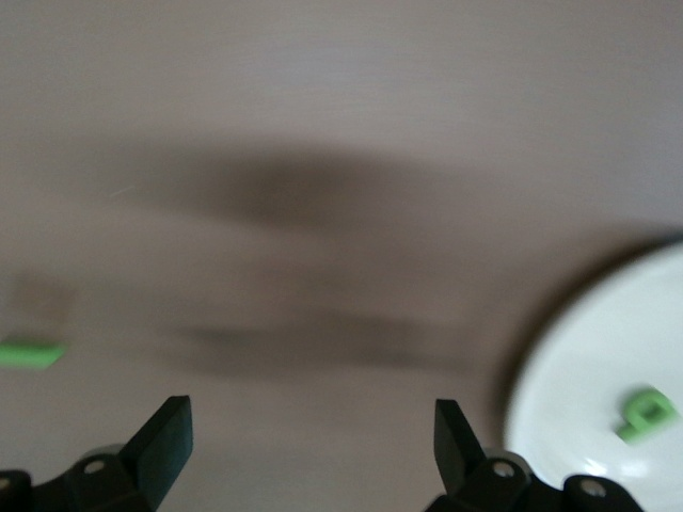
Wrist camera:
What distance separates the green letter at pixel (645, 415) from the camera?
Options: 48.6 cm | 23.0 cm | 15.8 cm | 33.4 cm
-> 23.0 cm
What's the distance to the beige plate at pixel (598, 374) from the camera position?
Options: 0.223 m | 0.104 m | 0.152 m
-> 0.223 m
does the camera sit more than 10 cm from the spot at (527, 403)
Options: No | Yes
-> Yes
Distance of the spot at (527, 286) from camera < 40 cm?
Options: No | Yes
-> Yes
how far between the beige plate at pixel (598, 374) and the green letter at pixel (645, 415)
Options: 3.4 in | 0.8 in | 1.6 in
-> 1.6 in
